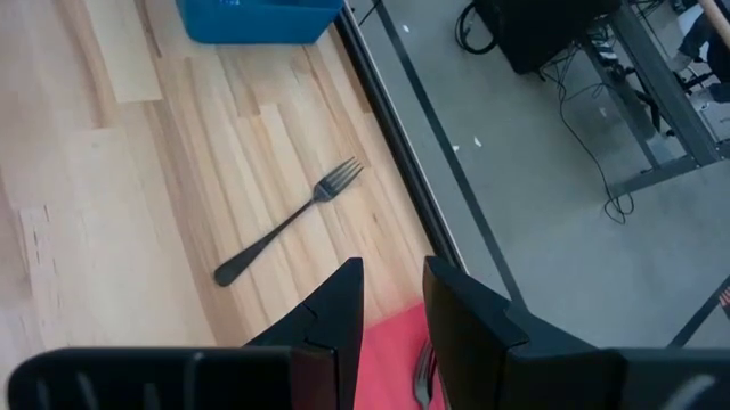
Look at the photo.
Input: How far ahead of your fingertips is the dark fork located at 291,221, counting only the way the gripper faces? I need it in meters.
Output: 0.27 meters along the approach axis.
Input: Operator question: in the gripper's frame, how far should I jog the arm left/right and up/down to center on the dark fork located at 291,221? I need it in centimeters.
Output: Shift 9 centimeters to the left and 10 centimeters down.
